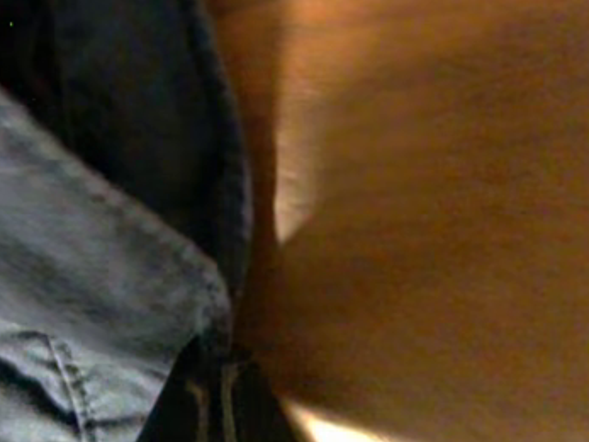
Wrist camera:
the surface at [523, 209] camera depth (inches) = 3.2
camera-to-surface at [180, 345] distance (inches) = 3.9
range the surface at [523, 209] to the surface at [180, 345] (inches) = 2.4
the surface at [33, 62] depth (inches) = 3.7
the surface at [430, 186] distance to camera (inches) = 3.3
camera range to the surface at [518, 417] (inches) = 3.5
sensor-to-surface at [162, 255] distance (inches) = 3.7
